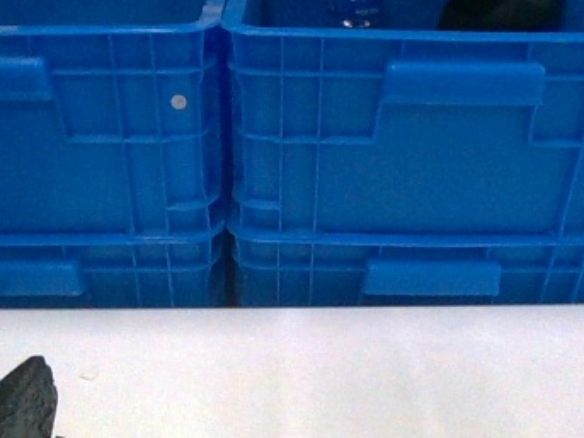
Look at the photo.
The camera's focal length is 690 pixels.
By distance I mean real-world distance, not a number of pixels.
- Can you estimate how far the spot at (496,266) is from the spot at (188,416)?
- About 25.6 cm apart.
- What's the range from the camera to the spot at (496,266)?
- 52.6 cm or so.
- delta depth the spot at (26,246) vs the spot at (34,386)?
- The gap is 41.5 cm.
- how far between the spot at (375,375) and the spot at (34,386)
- roughly 39.5 cm
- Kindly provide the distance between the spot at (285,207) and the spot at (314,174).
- About 3.5 cm apart.
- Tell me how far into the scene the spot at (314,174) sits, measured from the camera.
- Its depth is about 49.4 cm.
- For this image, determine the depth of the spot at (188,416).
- Roughly 43.4 cm.
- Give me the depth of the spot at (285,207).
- Somewhere near 50.9 cm.
